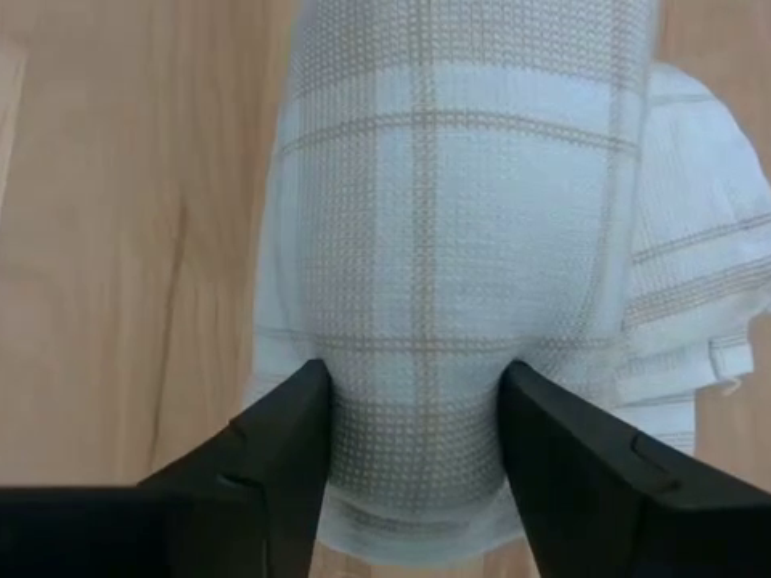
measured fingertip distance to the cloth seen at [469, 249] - 31 mm
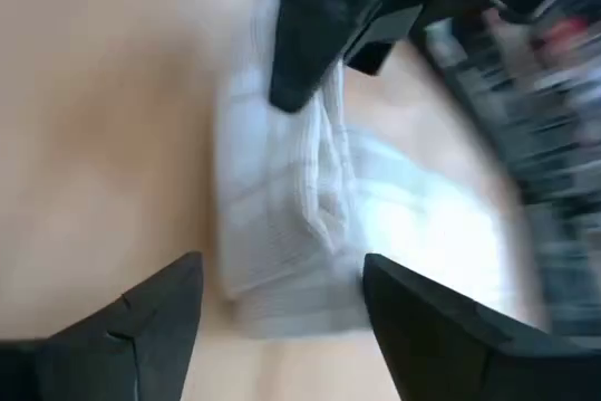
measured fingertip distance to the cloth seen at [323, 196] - 25 mm
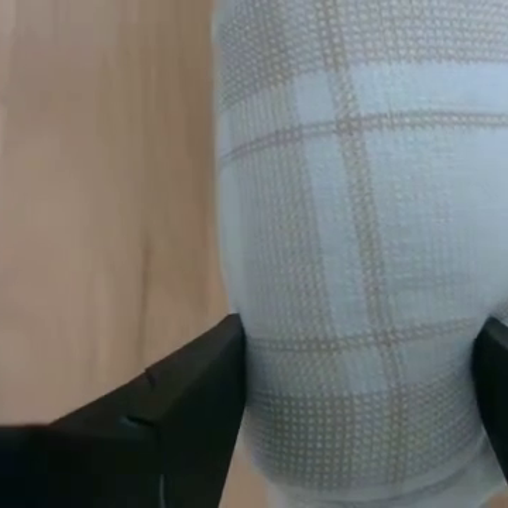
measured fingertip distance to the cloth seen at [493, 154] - 49 mm
